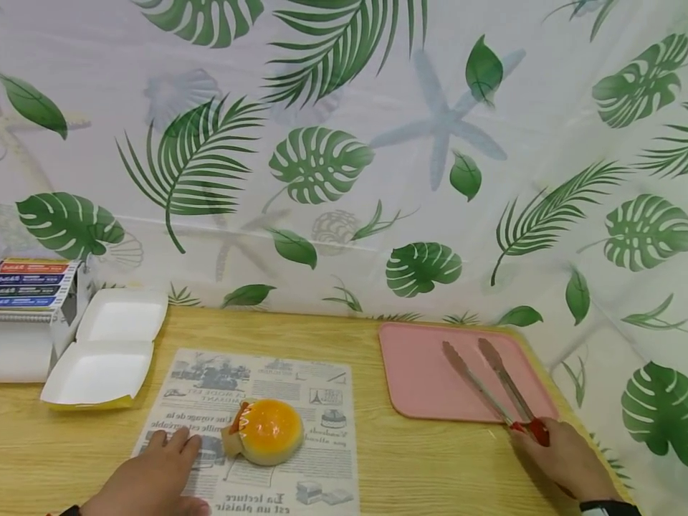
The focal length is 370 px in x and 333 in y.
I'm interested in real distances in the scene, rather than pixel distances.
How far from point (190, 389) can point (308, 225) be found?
340mm

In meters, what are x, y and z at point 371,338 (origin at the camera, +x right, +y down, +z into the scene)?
(0.053, 0.176, 0.736)

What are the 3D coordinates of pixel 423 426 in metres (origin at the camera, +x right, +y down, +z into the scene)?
(0.126, 0.299, 0.598)

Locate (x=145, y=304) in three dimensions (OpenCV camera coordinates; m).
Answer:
(-0.358, 0.094, 0.659)

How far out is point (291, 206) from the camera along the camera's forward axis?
0.584 meters

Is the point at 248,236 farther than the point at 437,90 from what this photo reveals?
Yes

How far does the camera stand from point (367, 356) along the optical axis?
69.5cm

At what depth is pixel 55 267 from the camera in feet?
1.882

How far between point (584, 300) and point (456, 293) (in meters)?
0.220

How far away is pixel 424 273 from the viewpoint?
68.8 cm

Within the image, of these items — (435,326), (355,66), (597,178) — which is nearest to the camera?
(355,66)

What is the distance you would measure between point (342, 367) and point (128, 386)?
1.099ft

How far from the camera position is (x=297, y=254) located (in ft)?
2.116

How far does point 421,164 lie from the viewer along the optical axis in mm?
558

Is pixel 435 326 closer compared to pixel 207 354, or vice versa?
pixel 207 354

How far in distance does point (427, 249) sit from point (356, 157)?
226 mm

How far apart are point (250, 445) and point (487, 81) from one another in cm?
61.4

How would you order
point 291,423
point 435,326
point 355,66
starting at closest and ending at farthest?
point 355,66 < point 291,423 < point 435,326

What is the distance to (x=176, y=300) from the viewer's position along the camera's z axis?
693 millimetres

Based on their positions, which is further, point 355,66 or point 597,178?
point 597,178

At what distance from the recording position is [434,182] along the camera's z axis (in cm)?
57.8

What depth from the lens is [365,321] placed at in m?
0.781

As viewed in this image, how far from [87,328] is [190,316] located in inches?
6.39
